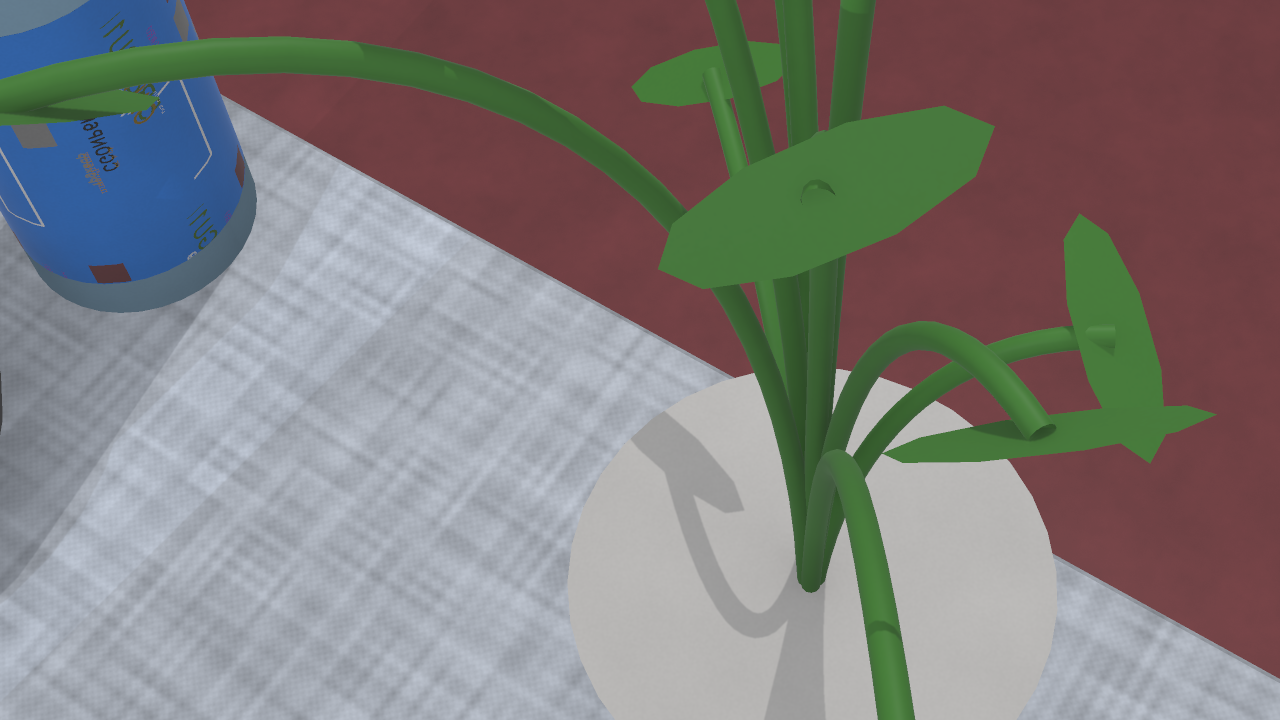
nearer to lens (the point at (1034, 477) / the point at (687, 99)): the point at (687, 99)
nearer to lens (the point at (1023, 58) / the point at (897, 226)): the point at (897, 226)
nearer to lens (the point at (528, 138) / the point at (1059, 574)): the point at (1059, 574)
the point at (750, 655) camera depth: 0.376 metres
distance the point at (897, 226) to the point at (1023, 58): 1.579 metres
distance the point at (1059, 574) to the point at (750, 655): 0.132 metres
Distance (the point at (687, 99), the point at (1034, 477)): 1.183 metres
